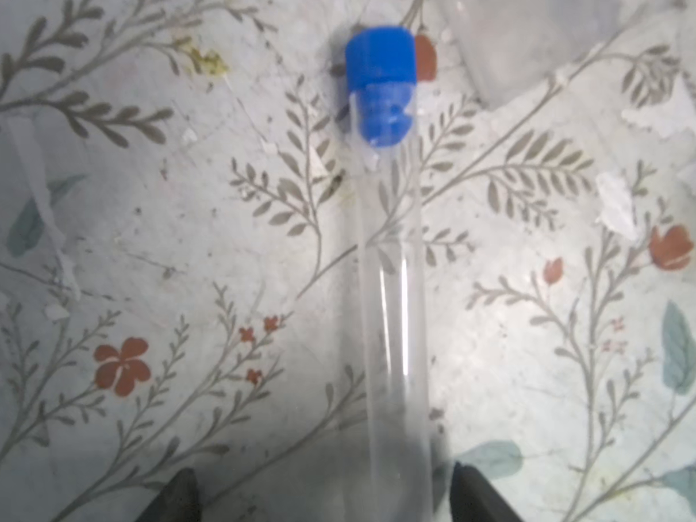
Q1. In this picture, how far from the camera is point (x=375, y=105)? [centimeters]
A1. roughly 8.4 cm

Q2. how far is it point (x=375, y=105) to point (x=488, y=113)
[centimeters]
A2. roughly 3.4 cm

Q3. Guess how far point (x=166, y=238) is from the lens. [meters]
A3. roughly 0.092 m

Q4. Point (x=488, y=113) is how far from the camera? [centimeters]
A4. roughly 10.0 cm

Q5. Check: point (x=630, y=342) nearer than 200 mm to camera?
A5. yes

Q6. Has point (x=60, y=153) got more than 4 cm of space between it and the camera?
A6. yes

